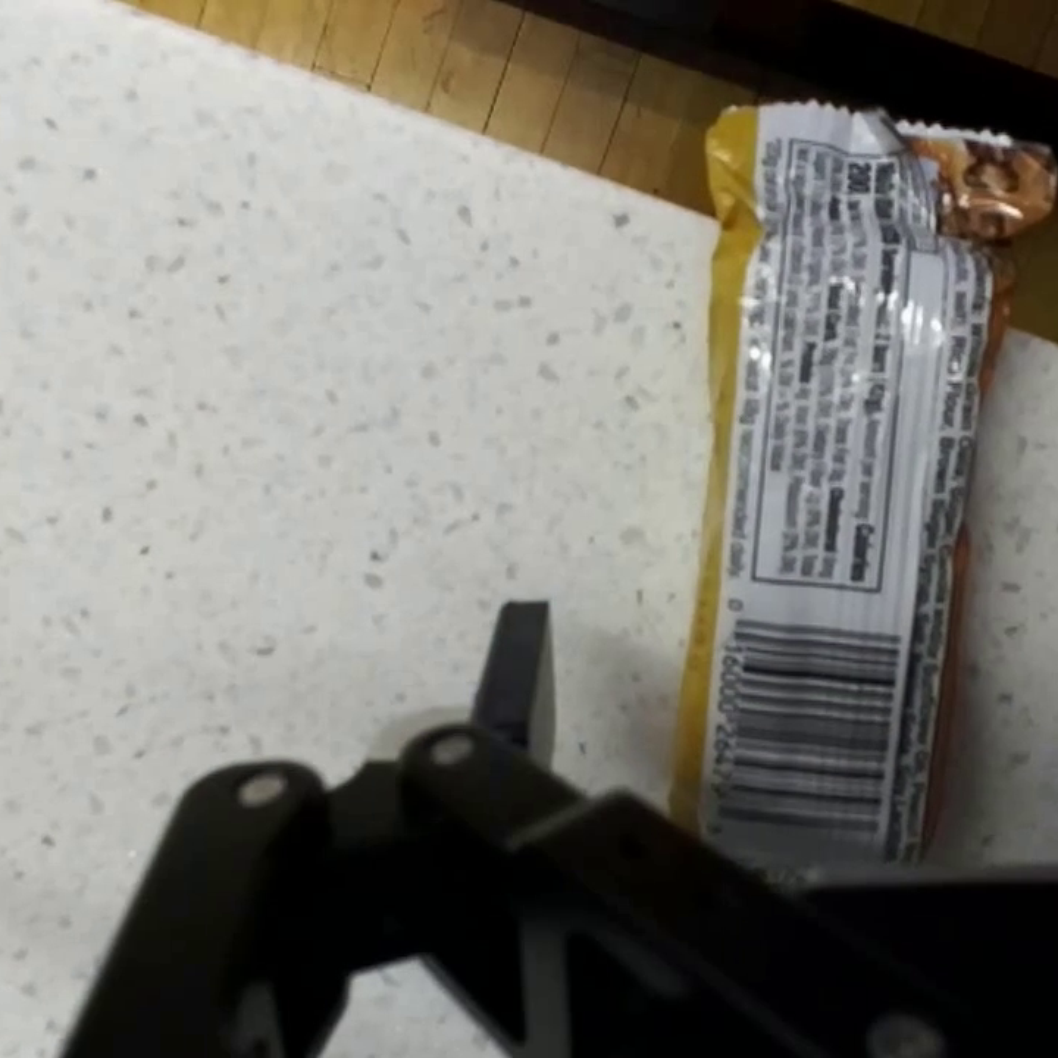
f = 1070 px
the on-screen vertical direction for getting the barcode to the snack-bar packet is up
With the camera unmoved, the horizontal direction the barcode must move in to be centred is left.
